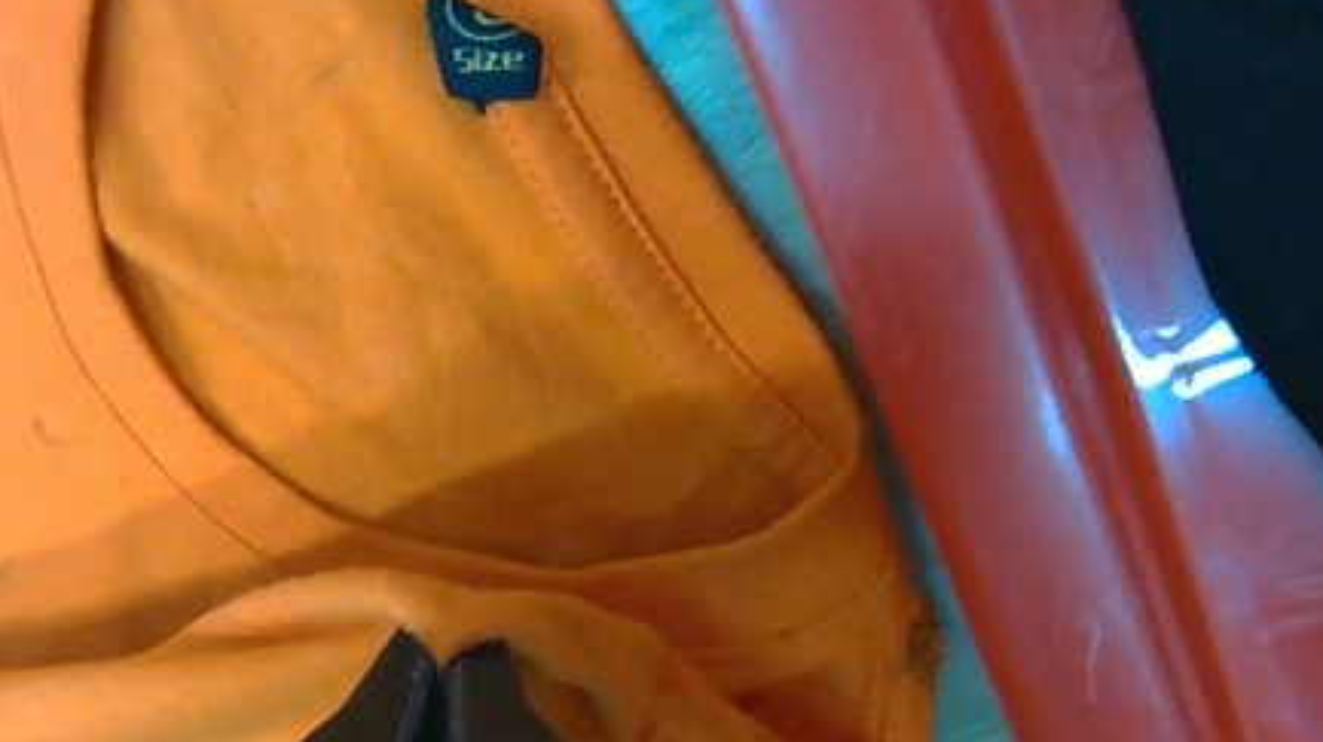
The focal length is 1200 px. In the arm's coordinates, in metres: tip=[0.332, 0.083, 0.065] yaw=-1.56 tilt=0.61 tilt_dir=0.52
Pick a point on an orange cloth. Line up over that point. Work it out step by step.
Orange cloth: at (47, 337)
Spot straight below the gripper: (556, 502)
Offset right in the picture ≈ -0.093 m
Offset up in the picture ≈ 0.022 m
Picture right, in the arm's axes = (cos(yaw), sin(yaw)) = (cos(-1.56), sin(-1.56)) = (0.011, -1.000)
Picture up, in the arm's axes = (-sin(yaw), cos(yaw)) = (1.000, 0.011)
Move = offset right × picture right + offset up × picture up = -0.093 × (0.011, -1.000) + 0.022 × (1.000, 0.011) = (0.021, 0.093) m
Goal = tip + move = (0.332, 0.083) + (0.021, 0.093) = (0.353, 0.176) m
Length of the move = √(0.021² + 0.093²) = 0.095 m
Lined up to begin with (within 0.02 m)? 0.095 ≥ 0.02, so no
